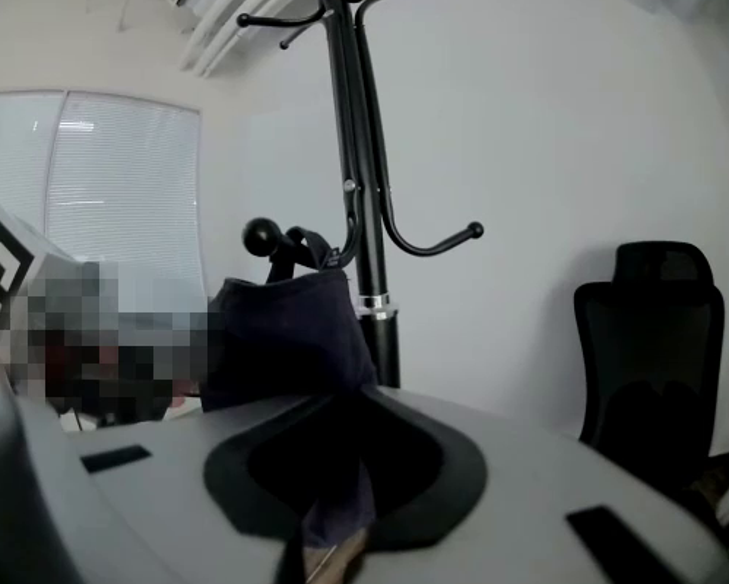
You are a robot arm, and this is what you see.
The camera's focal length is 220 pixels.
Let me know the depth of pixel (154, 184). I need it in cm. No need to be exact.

Roughly 106 cm from the viewpoint.

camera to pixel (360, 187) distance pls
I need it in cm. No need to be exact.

It's roughly 19 cm from the lens.

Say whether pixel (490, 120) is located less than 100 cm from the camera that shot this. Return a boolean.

true

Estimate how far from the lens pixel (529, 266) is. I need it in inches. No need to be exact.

Around 25 in.

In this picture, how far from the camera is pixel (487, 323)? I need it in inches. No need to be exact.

Looks like 29 in.

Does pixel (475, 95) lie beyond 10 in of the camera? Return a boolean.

true

